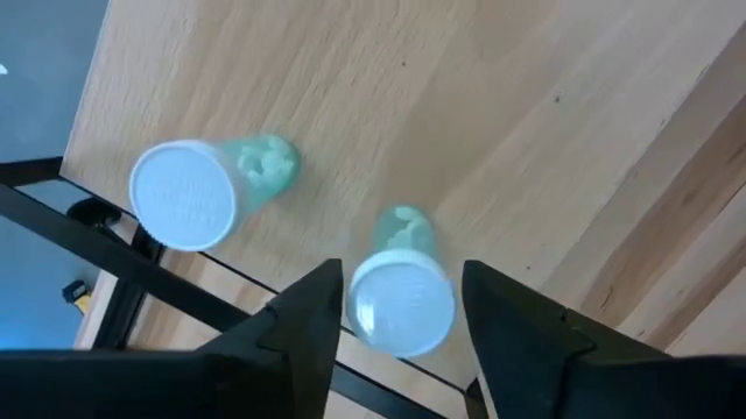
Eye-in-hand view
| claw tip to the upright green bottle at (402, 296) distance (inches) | 0.7 |
